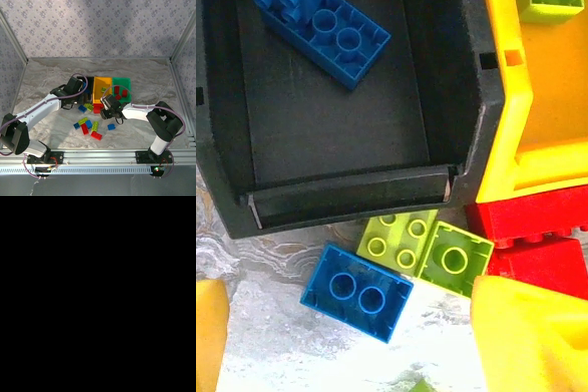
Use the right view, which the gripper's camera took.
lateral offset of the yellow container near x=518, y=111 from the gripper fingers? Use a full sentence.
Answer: Relative to the jaws, the side-to-side position of the yellow container near x=518, y=111 is 2.6 in right.
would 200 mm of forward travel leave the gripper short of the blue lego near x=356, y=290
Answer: no
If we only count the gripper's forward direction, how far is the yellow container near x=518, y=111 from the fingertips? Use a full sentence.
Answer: The gripper's remaining advance to be level with the yellow container near x=518, y=111 is 3.1 in.
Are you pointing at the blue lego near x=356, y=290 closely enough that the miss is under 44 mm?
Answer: no
